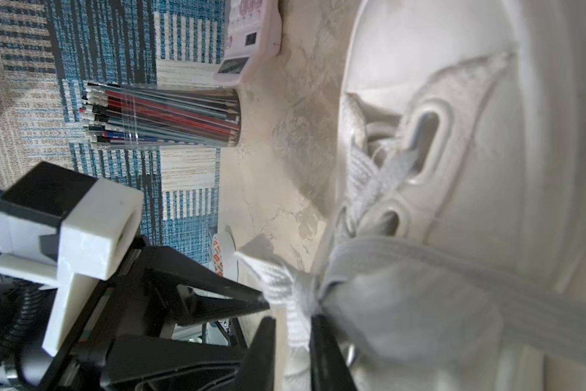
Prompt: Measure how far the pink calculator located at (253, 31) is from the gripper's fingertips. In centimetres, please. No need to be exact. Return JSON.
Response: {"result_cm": 26}

